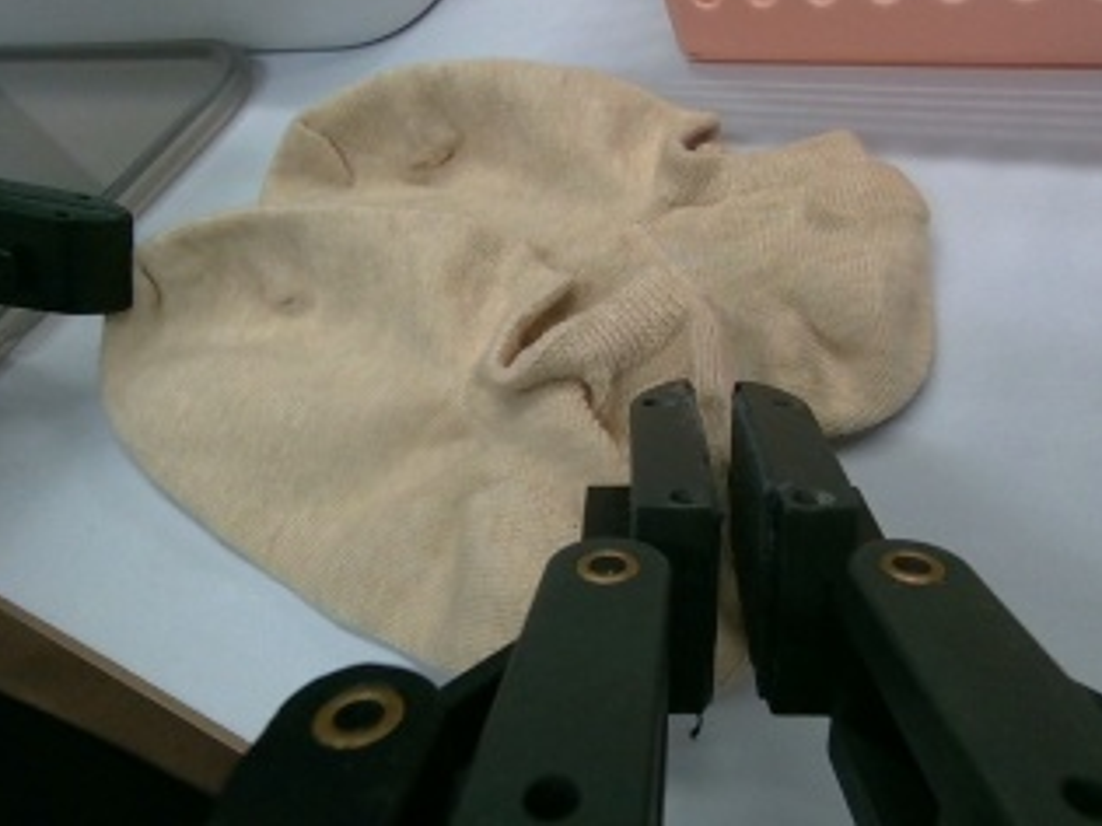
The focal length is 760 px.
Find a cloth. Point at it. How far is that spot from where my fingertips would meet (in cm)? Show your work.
Where the fingertips would meet: at (712, 450), depth ≈ 11.2 cm
Cloth: at (491, 337), depth ≈ 14.5 cm
Ahead = object depth − fingertip depth = 14.5 − 11.2 = 3.3 cm
Right of the fingertips ≈ -3.9 cm
Down from the fingertips ≈ -2.0 cm
Distance = √(ahead² + right² + down²) = √(3.3² + (-3.9)² + (-2.0)²) = 5.5 cm
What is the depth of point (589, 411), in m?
0.124
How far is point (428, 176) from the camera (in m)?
0.201
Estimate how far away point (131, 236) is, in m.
0.178
